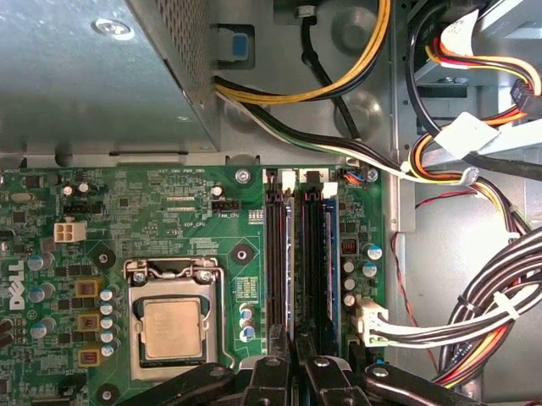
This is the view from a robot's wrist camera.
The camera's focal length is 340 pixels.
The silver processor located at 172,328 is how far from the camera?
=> Approx. 7.1 inches.
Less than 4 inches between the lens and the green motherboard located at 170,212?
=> No.
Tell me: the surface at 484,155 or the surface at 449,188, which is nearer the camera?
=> The surface at 484,155.
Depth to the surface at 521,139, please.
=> Approx. 4.3 inches.
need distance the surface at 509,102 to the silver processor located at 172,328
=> Approx. 9.4 inches.
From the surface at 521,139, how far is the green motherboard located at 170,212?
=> Approx. 6.3 inches.
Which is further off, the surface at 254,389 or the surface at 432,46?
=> The surface at 432,46.
